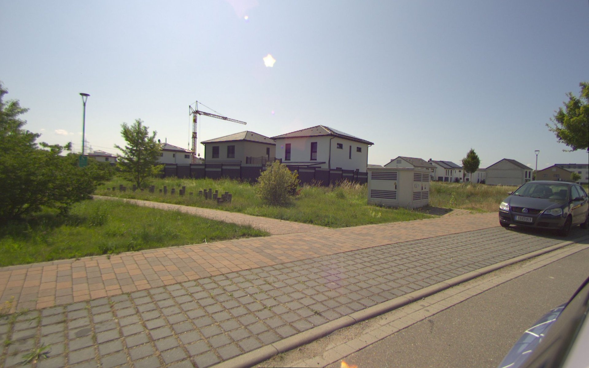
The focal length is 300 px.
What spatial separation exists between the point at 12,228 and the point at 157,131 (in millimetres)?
18087

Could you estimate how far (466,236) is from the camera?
7.63 meters

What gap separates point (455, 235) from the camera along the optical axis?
7699mm

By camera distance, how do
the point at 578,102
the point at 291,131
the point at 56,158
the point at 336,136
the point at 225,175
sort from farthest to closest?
the point at 291,131
the point at 336,136
the point at 225,175
the point at 578,102
the point at 56,158

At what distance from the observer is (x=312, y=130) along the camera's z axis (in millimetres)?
39851

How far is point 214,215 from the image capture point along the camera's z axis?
942cm

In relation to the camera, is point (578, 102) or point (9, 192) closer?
point (9, 192)

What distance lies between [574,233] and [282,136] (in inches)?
1355

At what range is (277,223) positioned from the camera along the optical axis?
333 inches

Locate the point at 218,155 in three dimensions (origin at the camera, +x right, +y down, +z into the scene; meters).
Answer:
(-11.57, -3.81, 49.19)

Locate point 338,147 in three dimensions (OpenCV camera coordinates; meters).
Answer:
(6.11, -3.97, 38.57)

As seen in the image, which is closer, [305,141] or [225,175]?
[225,175]

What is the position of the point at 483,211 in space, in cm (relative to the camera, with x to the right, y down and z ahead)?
(819, 125, 1292)

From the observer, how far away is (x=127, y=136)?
21.6 meters

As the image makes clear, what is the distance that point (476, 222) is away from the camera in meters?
9.76

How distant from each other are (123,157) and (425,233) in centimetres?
2044

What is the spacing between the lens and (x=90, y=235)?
601 cm

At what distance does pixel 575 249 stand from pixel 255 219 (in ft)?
25.4

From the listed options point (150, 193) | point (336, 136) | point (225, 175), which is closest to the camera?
point (150, 193)

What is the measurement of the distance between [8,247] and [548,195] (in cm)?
1390

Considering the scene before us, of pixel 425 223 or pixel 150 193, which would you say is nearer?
pixel 425 223

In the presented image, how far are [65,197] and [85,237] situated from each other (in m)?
2.31

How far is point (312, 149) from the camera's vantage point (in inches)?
1524
